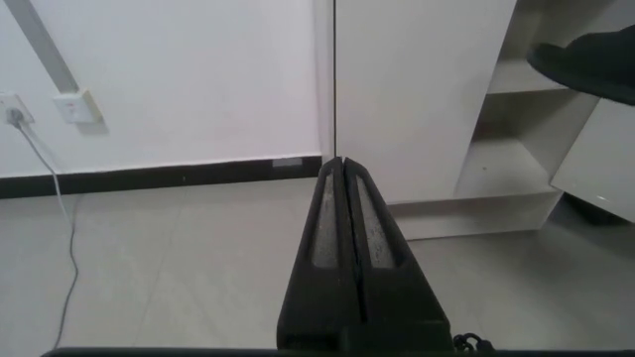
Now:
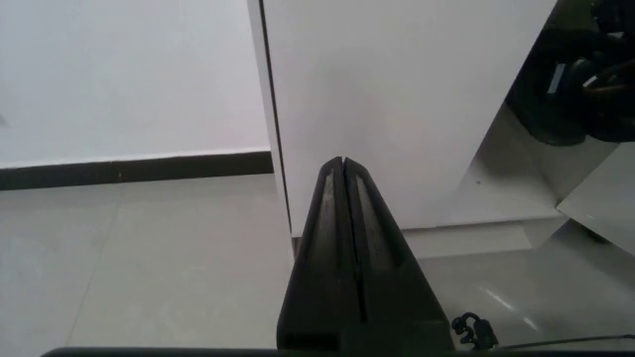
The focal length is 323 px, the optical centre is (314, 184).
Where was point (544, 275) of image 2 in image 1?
[547, 247]
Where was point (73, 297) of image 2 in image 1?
[152, 271]
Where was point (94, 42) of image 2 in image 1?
[188, 67]
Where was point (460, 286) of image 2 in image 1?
[477, 257]
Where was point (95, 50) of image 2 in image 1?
[188, 73]
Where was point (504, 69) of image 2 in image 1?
[490, 60]
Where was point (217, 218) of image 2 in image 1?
[267, 210]
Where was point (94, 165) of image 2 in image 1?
[166, 169]
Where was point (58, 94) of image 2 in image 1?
[152, 108]
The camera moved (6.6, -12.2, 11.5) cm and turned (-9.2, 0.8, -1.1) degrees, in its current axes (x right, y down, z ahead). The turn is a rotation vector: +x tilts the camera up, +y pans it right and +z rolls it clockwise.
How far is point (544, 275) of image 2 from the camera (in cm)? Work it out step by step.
Match in image 1: (547, 247)
Lens distortion: small
Without the rotation = (547, 247) rotated by (9.2, -0.8, 1.1) degrees = (535, 198)
Shift in y = 198 - 275 = -77 px
Pixels from centre = 198 - 184 = 14 px
Depth = (focal length * move down - pixels from centre * move ahead) / shift = (323 * (-12.2) - 14 * 11.5) / (-77) = (-3940.6 - 161) / (-77) = -4101.6 / (-77) = 53.3 cm
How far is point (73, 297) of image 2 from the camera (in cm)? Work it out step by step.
Match in image 1: (152, 271)
Lens distortion: small
Without the rotation = (152, 271) rotated by (9.2, -0.8, 1.1) degrees = (150, 215)
Shift in y = 215 - 297 = -82 px
Pixels from centre = 215 - 184 = 31 px
Depth = (focal length * move down - pixels from centre * move ahead) / shift = (323 * (-12.2) - 31 * 11.5) / (-82) = (-3940.6 - 356.5) / (-82) = -4297.1 / (-82) = 52.4 cm
